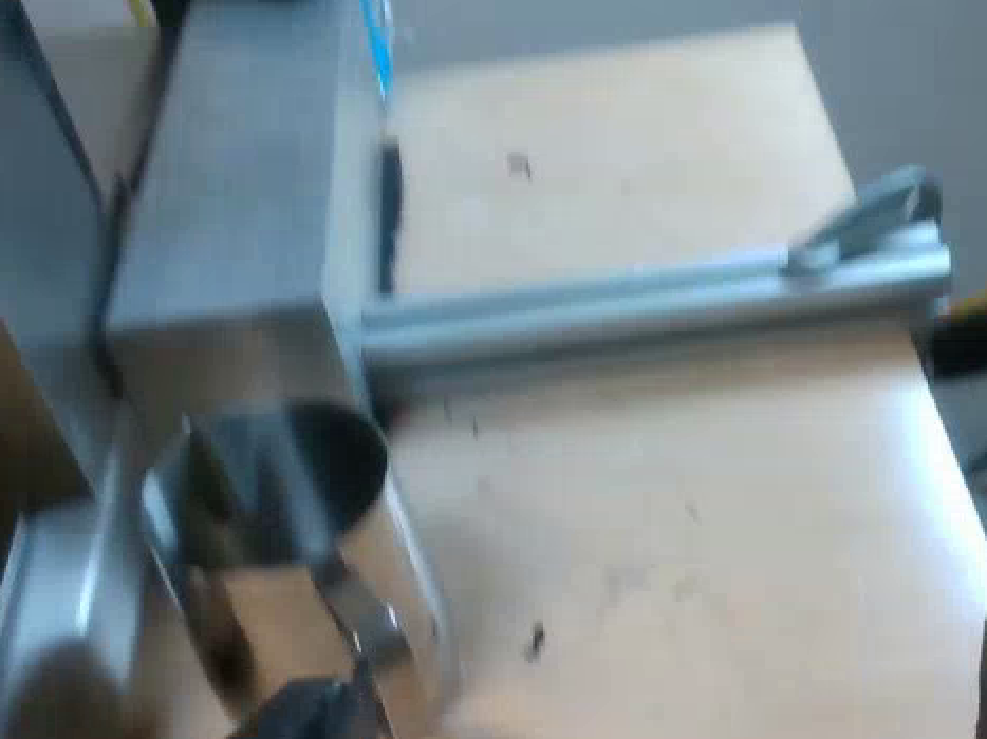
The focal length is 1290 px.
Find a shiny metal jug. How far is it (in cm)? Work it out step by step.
Pixel: (288, 581)
Edges: (186, 618), (416, 539)
Apparent size = √((416 - 186)² + (618 - 539)²) = 243 px
Physical size ≈ 6.9 cm
Distance from the camera = focal length · physical size / apparent size = 1290 · 6.9 / 243 = 36.6 cm
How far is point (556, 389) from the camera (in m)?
0.536
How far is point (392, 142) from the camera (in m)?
0.680
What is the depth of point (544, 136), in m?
0.678
